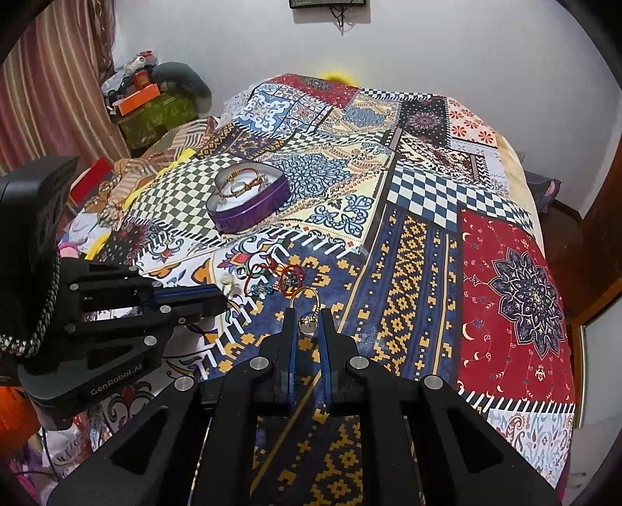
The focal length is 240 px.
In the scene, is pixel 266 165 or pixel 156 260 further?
pixel 266 165

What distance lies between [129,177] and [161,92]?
2.813 feet

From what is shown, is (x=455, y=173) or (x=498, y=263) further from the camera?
(x=455, y=173)

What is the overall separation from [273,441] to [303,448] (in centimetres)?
1.5

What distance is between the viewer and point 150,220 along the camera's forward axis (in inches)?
12.26

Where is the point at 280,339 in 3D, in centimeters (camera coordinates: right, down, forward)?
(-0.9, 3.3, 9.3)

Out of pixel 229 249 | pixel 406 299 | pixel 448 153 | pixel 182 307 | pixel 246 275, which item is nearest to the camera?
pixel 182 307

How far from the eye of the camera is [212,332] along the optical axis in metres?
0.152

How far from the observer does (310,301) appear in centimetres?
16.1

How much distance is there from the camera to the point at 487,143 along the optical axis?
1.319 feet

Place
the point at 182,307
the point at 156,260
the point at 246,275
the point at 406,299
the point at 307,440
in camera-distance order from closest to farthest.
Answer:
the point at 307,440
the point at 182,307
the point at 406,299
the point at 246,275
the point at 156,260

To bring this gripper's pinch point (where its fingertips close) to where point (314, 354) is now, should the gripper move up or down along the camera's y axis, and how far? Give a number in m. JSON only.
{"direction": "down", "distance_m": 0.021}

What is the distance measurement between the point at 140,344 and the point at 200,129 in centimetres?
107.6

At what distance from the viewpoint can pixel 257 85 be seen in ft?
1.819

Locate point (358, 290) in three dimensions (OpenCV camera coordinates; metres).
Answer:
(0.038, 0.023, 0.162)

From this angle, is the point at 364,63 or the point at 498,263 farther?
the point at 364,63

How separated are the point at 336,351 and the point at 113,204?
0.897m

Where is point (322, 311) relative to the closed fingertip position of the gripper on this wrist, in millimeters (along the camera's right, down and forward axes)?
(9, -10, -14)

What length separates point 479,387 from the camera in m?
0.109

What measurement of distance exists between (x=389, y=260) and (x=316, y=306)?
7.6 centimetres

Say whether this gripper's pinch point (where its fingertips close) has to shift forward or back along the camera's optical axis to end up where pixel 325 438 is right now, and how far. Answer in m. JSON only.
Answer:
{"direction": "back", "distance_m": 0.037}

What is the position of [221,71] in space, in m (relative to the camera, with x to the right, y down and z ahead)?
(-0.537, -1.235, 1.171)

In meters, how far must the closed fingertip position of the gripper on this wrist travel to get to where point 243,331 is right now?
0.048

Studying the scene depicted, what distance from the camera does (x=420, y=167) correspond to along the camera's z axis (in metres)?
0.309

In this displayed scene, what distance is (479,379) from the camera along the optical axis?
11.2 centimetres

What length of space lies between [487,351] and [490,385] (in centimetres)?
2.6

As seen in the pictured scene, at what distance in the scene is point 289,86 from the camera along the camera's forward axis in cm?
53.5
